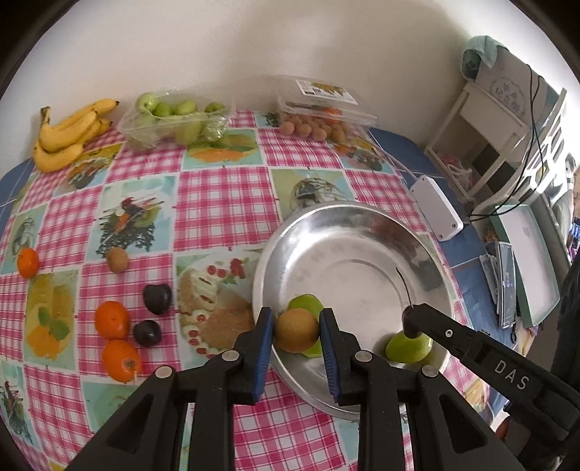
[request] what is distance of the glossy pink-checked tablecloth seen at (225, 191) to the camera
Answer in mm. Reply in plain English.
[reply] The range from the camera to the glossy pink-checked tablecloth seen at (225, 191) is 254mm.
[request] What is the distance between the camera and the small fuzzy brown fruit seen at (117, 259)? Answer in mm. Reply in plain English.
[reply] The camera is separated from the small fuzzy brown fruit seen at (117, 259) by 163mm.
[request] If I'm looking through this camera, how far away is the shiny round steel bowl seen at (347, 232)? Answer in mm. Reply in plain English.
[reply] The depth at the shiny round steel bowl seen at (347, 232) is 259mm.
